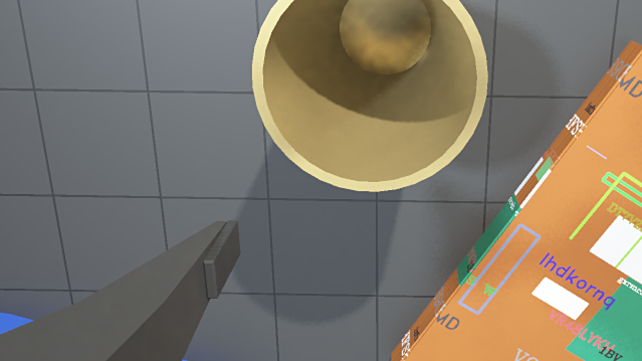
The gripper-frame move from the fingertips to the cup is 25 mm left, 11 mm up and 138 mm forward.
Relative to the gripper, point 109,269 is on the left.
Ignoring sideways offset, the book is ahead of the fingertips along the tool axis by 127 mm.
Going by the hand-eye camera, the hand must shift toward the book down.
The distance between the lens and point 109,269 is 325 mm.
From the hand's current position, the book is to the right.
To line the gripper up with point 109,269 in its own frame, it must move 91 mm down.
